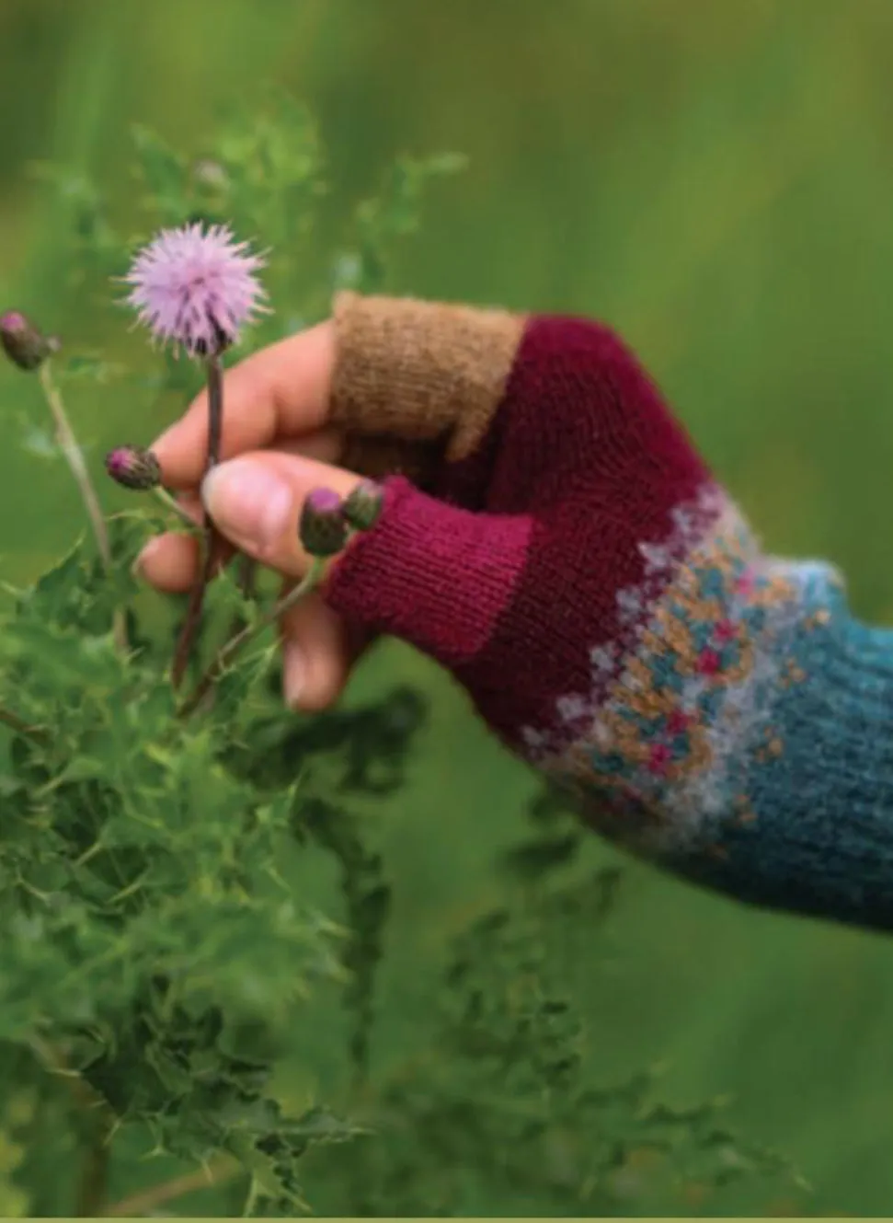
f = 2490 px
How far is the spot at (803, 872) from the flower stem @ (208, 523) (mm)?
Roughly 155 millimeters

What is the distance between the camera and the flower stem @ (208, 523) (mm)?
Roughly 506 millimeters

Could you estimate how far the spot at (803, 872) is from the camera (mm)?
Roughly 551 millimeters

